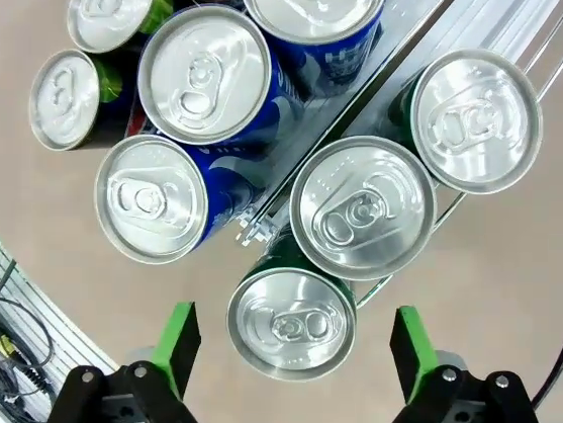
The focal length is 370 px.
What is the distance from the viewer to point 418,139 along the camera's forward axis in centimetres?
11.6

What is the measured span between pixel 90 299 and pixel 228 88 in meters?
0.298

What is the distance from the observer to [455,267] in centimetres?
26.1

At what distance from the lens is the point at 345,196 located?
12.5 cm

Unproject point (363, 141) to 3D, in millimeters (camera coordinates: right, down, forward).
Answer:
(28, -24, 122)

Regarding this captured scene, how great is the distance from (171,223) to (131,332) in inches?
9.65

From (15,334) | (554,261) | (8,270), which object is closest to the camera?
(554,261)

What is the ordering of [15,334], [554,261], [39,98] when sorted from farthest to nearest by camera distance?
[15,334] → [554,261] → [39,98]

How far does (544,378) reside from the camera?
267 millimetres

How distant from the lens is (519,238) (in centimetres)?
24.8

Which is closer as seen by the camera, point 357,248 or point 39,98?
point 357,248

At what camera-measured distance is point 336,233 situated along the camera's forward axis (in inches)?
5.03

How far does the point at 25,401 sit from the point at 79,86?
0.798 m

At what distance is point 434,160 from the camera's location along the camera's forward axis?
0.385 feet

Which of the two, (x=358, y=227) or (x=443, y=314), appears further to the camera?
(x=443, y=314)

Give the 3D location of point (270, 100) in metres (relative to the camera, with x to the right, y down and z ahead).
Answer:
(-0.004, -0.039, 0.126)

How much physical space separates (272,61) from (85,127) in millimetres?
97

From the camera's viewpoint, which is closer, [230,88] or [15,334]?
[230,88]

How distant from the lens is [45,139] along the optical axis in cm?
15.8

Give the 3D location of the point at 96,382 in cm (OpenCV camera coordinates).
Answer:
(-5.4, 4.9, 8.8)

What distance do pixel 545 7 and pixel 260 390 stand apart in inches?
16.47

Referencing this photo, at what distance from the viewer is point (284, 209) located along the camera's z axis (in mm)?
268
